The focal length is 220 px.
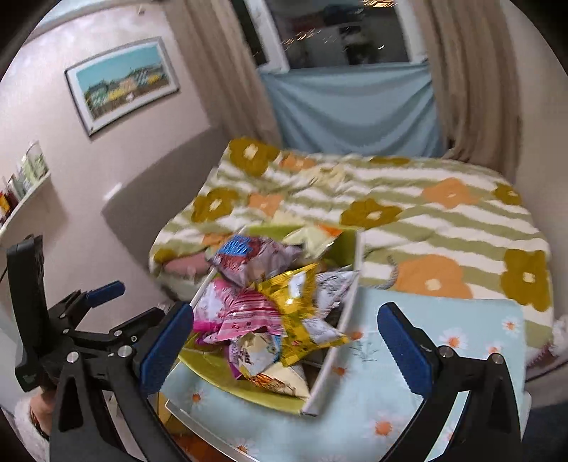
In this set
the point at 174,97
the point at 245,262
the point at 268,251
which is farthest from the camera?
the point at 174,97

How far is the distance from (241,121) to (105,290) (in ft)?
4.949

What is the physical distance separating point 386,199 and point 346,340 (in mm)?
797

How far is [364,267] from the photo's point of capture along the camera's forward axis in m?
0.668

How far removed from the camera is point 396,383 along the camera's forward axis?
26.2 cm

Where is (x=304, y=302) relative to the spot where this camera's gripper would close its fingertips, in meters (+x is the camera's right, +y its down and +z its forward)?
(0.022, 0.033, 0.115)

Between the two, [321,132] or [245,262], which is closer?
[245,262]

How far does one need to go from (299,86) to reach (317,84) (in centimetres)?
12.9

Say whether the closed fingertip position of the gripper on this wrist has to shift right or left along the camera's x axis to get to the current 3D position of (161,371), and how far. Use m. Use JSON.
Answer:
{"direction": "left", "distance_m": 0.053}

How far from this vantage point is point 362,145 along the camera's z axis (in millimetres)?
1377

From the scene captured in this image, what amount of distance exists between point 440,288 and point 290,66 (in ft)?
5.091

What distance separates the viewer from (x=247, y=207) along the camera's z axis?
1098mm

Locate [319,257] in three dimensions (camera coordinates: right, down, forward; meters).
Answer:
(0.052, 0.021, 0.316)

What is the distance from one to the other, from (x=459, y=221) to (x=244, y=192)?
1.056m

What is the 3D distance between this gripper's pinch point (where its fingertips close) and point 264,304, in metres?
0.172

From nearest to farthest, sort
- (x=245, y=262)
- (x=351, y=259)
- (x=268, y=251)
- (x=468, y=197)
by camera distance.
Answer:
(x=245, y=262) < (x=268, y=251) < (x=351, y=259) < (x=468, y=197)

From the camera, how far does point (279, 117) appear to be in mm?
1437

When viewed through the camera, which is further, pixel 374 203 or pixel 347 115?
pixel 347 115

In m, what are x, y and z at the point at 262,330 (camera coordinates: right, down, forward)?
(-0.031, 0.123, 0.288)

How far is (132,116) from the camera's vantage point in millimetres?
905

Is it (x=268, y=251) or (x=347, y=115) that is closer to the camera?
(x=268, y=251)

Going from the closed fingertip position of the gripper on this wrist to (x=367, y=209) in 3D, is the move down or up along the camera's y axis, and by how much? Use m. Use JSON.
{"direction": "up", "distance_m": 0.171}

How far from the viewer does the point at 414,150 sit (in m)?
1.219

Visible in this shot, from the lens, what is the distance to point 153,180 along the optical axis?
1.066 meters

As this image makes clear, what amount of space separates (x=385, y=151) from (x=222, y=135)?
1.202 meters

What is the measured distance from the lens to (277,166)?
1.142m

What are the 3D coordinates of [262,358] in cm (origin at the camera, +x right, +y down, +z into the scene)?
(-2.6, 13.6, 23.1)
